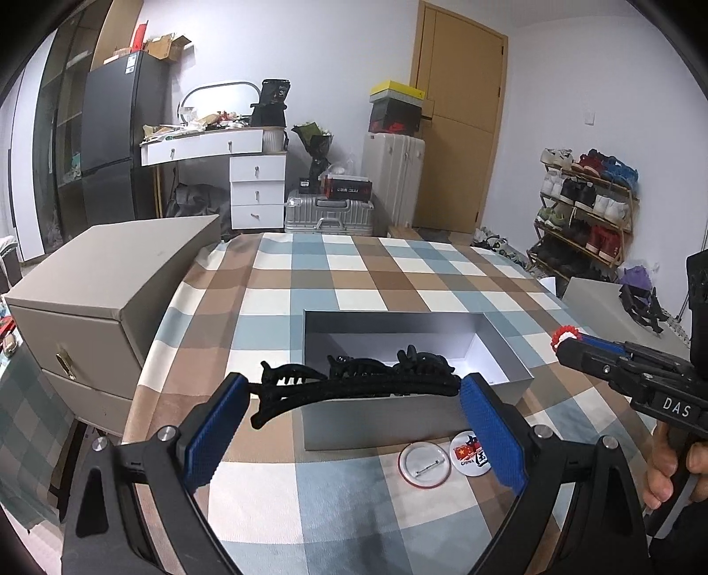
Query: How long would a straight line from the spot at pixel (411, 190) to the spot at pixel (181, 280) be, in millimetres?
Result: 1521 millimetres
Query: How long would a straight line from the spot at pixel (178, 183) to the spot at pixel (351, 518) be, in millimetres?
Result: 2246 millimetres
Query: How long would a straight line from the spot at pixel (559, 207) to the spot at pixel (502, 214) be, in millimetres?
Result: 742 millimetres
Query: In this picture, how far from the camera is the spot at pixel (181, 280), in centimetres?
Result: 36.0 centimetres
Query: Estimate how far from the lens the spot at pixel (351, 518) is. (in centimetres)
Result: 14.1 centimetres
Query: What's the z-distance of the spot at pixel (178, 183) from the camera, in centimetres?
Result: 161.0 centimetres
